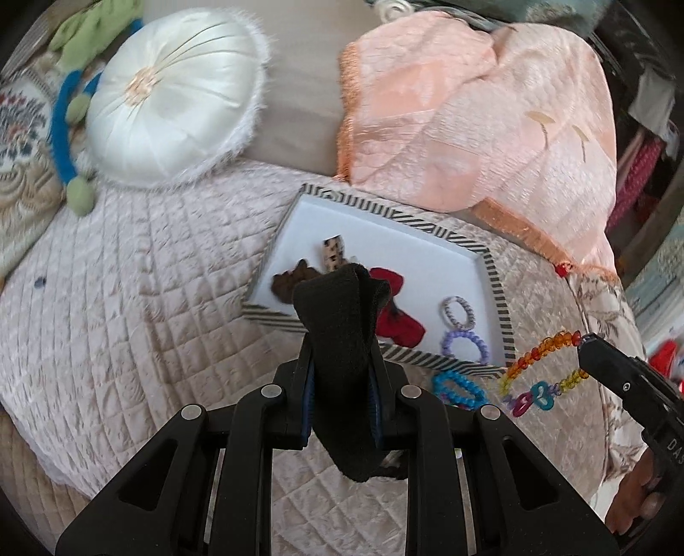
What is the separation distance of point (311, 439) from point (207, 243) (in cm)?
26.8

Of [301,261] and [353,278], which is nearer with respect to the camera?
[353,278]

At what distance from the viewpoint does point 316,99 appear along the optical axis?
413 millimetres

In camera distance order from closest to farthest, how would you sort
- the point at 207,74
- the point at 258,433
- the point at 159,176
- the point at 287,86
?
1. the point at 258,433
2. the point at 207,74
3. the point at 159,176
4. the point at 287,86

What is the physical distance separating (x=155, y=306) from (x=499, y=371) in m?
0.407

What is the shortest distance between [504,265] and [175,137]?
62.9 cm

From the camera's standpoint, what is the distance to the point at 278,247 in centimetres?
33.0

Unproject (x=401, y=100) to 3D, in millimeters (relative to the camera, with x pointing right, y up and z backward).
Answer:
(106, 302, -361)

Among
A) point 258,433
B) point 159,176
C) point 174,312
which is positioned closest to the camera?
point 258,433

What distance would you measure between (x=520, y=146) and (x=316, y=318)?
527 mm

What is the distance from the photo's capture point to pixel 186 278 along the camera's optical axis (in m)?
0.278

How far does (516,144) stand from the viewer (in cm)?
37.2

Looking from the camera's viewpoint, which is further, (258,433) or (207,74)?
(207,74)

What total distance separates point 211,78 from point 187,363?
1.302 ft

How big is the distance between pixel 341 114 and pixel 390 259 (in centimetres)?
29.3

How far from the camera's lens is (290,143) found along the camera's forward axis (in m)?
0.482

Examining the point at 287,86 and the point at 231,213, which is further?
the point at 287,86

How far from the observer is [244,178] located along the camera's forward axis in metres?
0.425

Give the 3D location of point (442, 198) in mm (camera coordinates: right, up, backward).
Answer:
(202, 159, -468)

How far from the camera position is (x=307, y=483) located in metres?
0.176

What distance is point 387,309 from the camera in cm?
29.1

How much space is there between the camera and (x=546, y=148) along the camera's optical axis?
1.187ft

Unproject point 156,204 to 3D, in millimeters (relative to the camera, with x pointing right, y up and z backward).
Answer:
(-292, 123, -338)
